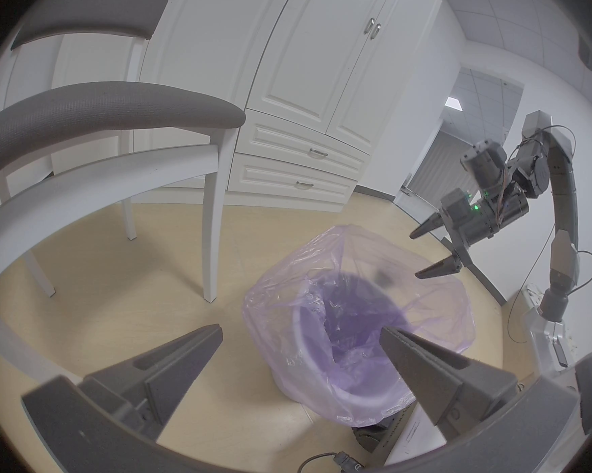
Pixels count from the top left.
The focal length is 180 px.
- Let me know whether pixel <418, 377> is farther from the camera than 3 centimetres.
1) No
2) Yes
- 2)
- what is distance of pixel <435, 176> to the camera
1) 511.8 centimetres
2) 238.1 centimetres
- 1)
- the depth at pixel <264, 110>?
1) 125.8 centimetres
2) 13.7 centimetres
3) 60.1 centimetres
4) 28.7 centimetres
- 3)
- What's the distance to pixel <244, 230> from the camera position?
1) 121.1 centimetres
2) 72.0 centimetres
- 2)
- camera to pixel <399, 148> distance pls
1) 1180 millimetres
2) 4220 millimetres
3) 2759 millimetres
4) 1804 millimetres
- 4)
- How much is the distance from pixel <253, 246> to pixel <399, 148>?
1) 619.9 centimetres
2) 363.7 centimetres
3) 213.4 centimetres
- 3)
